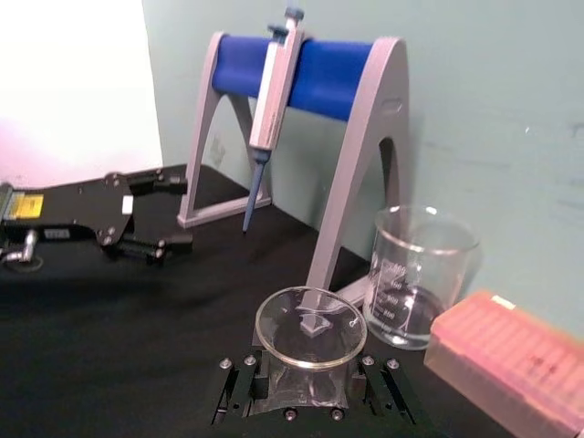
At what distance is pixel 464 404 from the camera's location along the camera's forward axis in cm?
30.0

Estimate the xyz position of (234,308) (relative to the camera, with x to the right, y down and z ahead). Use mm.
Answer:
(-60, 98, 395)

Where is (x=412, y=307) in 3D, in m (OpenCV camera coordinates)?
(0.113, 0.082, 0.330)

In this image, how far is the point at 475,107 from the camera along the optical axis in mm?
334

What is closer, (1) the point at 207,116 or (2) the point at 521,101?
(2) the point at 521,101

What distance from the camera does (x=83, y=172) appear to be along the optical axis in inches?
37.87

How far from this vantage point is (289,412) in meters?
0.10

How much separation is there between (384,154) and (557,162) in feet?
0.47

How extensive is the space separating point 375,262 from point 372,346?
3.33 inches

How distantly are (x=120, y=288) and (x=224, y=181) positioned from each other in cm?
36.7

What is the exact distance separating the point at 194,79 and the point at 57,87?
36.1 centimetres

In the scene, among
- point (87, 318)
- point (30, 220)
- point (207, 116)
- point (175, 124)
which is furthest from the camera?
point (175, 124)

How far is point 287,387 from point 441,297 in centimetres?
23.1

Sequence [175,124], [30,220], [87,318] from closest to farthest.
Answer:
1. [30,220]
2. [87,318]
3. [175,124]

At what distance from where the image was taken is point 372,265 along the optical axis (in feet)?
1.15

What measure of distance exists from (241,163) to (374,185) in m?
0.33

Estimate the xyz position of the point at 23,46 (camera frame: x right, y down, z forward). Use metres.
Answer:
(-0.591, -0.383, 0.790)

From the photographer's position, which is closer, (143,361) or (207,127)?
(143,361)

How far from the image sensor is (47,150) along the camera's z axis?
0.89m

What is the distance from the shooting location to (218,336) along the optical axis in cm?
35.7

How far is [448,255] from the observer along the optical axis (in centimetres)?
29.8

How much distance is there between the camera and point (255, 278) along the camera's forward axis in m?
0.45
